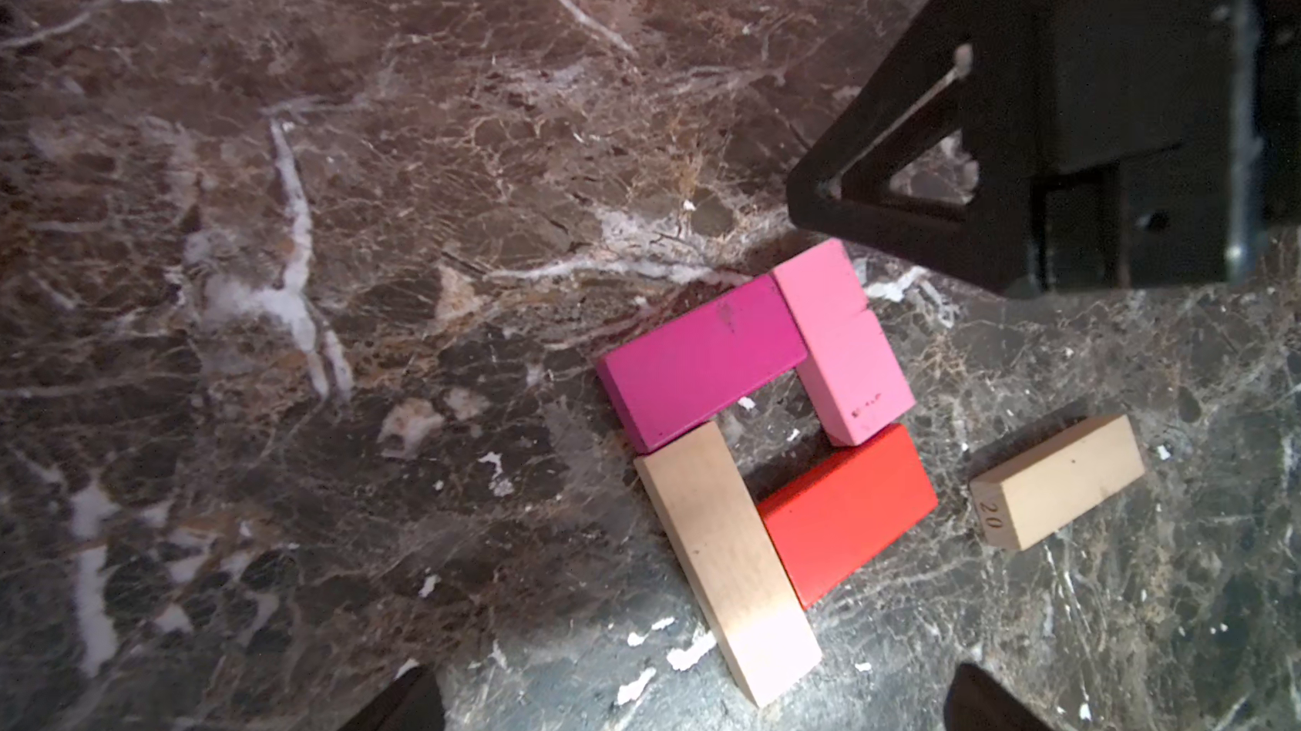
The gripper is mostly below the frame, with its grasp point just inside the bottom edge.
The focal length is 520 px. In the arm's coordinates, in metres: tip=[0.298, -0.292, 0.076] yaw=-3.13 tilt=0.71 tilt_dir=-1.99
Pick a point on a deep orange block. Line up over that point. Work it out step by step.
Deep orange block: pixel (836, 517)
Spot straight below the gripper: (617, 618)
Gap right in the picture: about 0.065 m
Gap up in the picture: about 0.026 m
Picture right, in the arm's axes = (cos(yaw), sin(yaw)) = (cos(-3.13), sin(-3.13)) = (-1.000, -0.012)
Picture up, in the arm's axes = (-sin(yaw), cos(yaw)) = (0.012, -1.000)
Move = gap right * picture right + gap up * picture up = 0.065 * (-1.000, -0.012) + 0.026 * (0.012, -1.000) = (-0.065, -0.027) m
New position = tip + move = (0.298, -0.292) + (-0.065, -0.027) = (0.233, -0.319) m
Length of the move = sqrt((-0.065)^2 + (-0.027)^2) = 0.070 m
Lined up already (within 0.02 m)? 0.070 >= 0.02, so no
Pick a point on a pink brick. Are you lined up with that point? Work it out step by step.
Pink brick: pixel (687, 369)
Spot straight below the gripper: (617, 618)
Gap right in the picture: about 0.016 m
Gap up in the picture: about 0.068 m
Picture right, in the arm's axes = (cos(yaw), sin(yaw)) = (cos(-3.13), sin(-3.13)) = (-1.000, -0.012)
Picture up, in the arm's axes = (-sin(yaw), cos(yaw)) = (0.012, -1.000)
Move = gap right * picture right + gap up * picture up = 0.016 * (-1.000, -0.012) + 0.068 * (0.012, -1.000) = (-0.015, -0.068) m
New position = tip + move = (0.298, -0.292) + (-0.015, -0.068) = (0.283, -0.360) m
Length of the move = sqrt((-0.015)^2 + (-0.068)^2) = 0.070 m
Lined up (within 0.02 m)? 0.070 >= 0.02, so no
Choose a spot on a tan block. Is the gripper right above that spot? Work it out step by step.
Tan block: pixel (1052, 484)
Spot straight below the gripper: (617, 618)
Gap right in the picture: about 0.160 m
Gap up in the picture: about 0.036 m
Picture right, in the arm's axes = (cos(yaw), sin(yaw)) = (cos(-3.13), sin(-3.13)) = (-1.000, -0.012)
Picture up, in the arm's axes = (-sin(yaw), cos(yaw)) = (0.012, -1.000)
Move = gap right * picture right + gap up * picture up = 0.160 * (-1.000, -0.012) + 0.036 * (0.012, -1.000) = (-0.160, -0.038) m
New position = tip + move = (0.298, -0.292) + (-0.160, -0.038) = (0.138, -0.330) m
Length of the move = sqrt((-0.160)^2 + (-0.038)^2) = 0.164 m
Lined up (within 0.02 m)? 0.164 >= 0.02, so no
